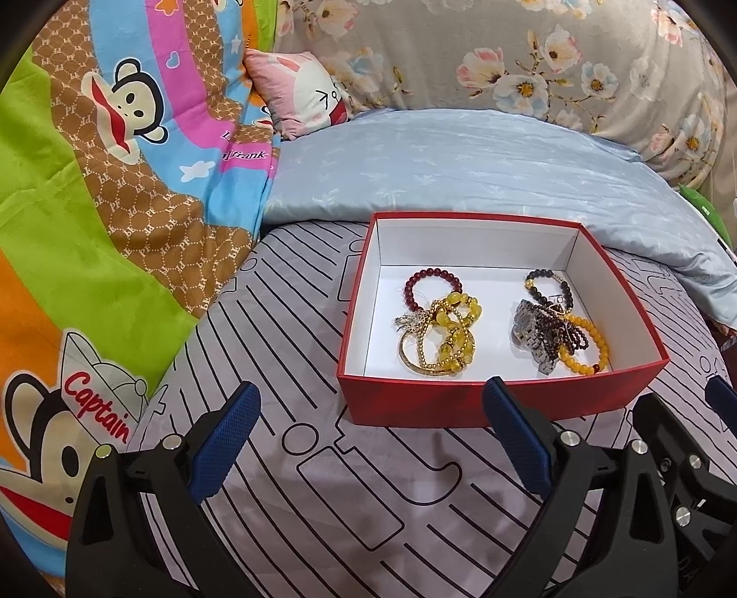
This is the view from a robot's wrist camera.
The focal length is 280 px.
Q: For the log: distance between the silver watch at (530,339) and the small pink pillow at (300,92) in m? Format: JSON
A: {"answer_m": 0.865}
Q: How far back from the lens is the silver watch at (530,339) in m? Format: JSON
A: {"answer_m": 0.205}
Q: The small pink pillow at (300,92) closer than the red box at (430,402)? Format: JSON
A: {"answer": false}
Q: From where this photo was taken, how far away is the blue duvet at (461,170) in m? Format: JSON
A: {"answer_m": 0.421}
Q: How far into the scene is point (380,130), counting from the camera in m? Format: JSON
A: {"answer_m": 0.693}
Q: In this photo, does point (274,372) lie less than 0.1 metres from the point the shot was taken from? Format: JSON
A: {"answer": false}
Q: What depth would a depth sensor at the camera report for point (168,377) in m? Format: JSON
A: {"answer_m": 0.213}
